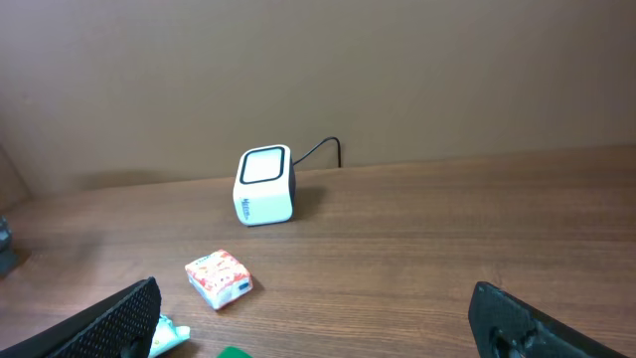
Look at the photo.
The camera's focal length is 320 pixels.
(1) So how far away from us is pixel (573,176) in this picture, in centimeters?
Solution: Approximately 46.2 cm.
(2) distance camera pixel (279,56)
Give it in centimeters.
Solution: Approximately 57.2 cm.
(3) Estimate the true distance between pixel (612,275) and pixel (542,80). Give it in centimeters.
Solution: Approximately 32.5 cm.
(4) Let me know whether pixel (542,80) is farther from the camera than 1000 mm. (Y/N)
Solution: N.
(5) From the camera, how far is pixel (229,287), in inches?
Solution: Approximately 13.9 in.
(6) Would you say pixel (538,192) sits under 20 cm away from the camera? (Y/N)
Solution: N.
